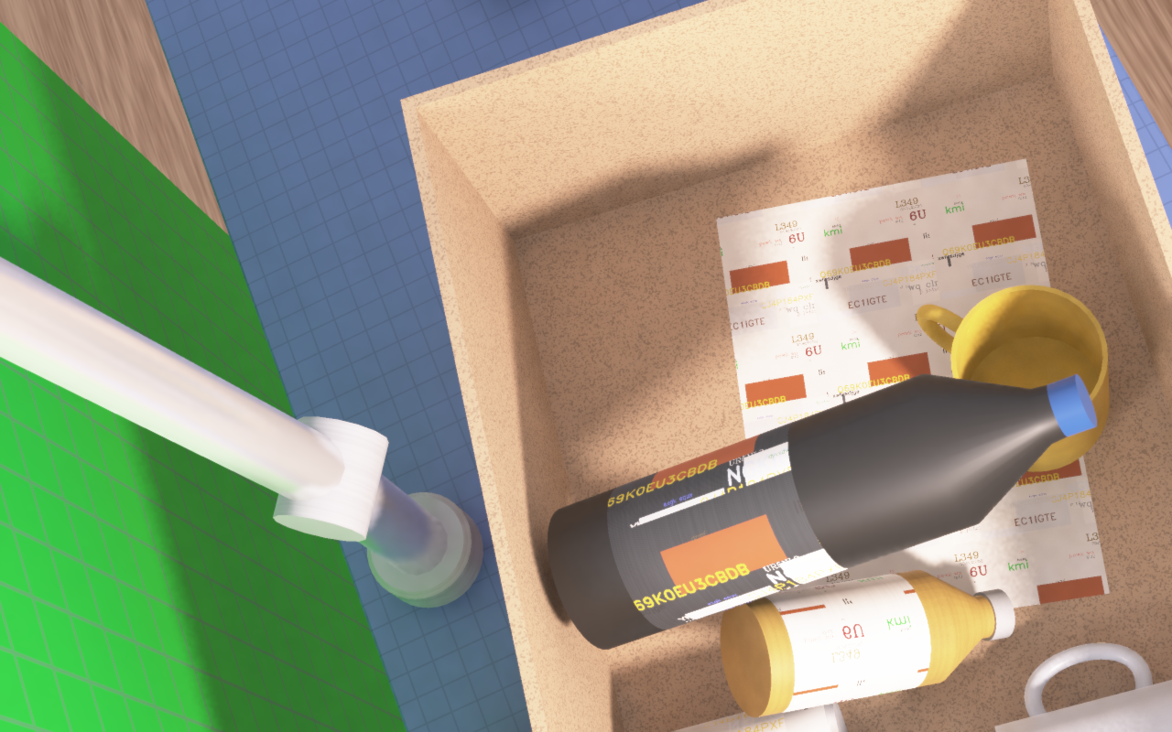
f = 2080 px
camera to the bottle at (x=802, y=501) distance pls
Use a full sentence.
Looking through the camera, the bottle at (x=802, y=501) is about 1.13 metres away.

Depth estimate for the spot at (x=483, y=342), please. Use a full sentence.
The spot at (x=483, y=342) appears at a camera distance of 1.25 metres.

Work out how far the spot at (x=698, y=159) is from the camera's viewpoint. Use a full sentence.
The spot at (x=698, y=159) sits 1.40 metres from the camera.

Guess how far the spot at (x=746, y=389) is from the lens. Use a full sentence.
In camera coordinates, the spot at (x=746, y=389) has a depth of 1.38 metres.

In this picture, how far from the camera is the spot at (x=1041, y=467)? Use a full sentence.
The distance between the lens and the spot at (x=1041, y=467) is 1.30 metres.

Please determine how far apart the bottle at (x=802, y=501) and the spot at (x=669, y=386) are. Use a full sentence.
The direct distance between the bottle at (x=802, y=501) and the spot at (x=669, y=386) works out to 0.27 metres.

